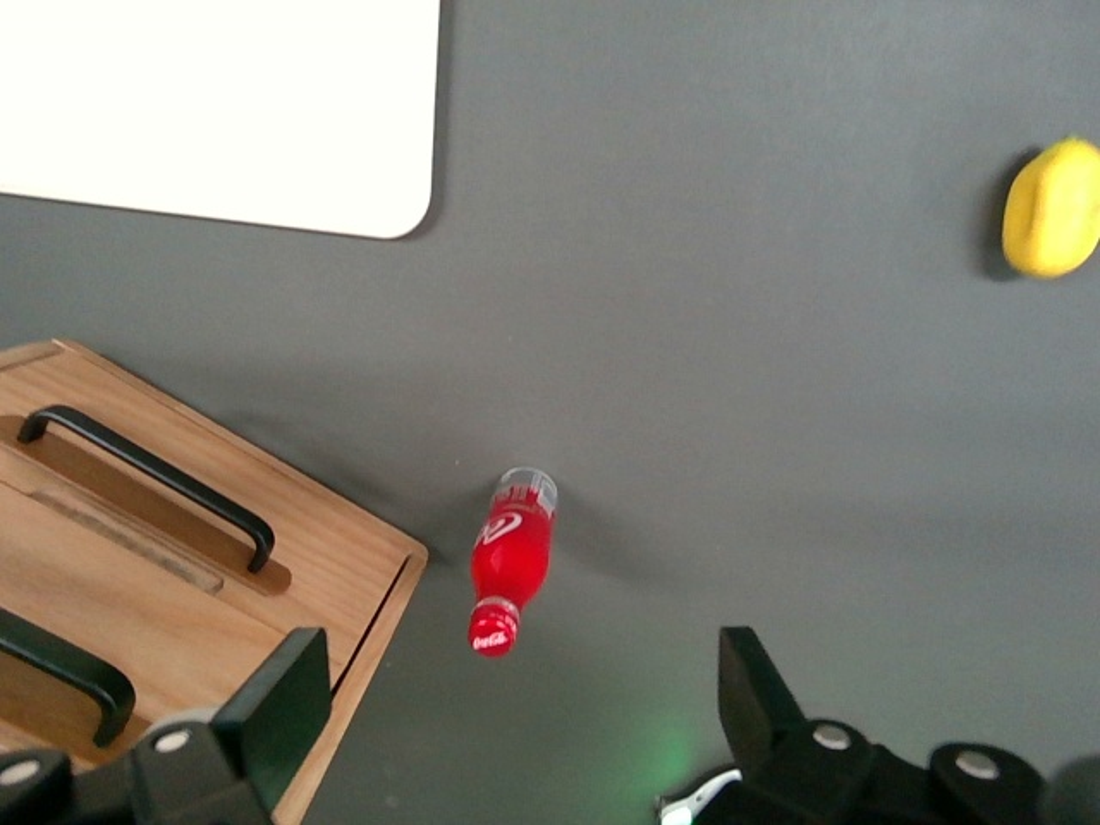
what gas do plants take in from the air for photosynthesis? plants take in carbon dioxide.
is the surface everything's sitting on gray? yes, the surface is gray.
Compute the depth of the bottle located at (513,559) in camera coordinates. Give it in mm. 427
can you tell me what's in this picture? a robot gripper is over a gray surface with a small red soda bottle, a yellow object, a wooden piece with black handles and part of a flat white panel.
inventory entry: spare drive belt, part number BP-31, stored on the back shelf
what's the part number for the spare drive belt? the part number is BP-31.
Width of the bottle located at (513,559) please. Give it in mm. 52
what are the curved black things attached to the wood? black handles
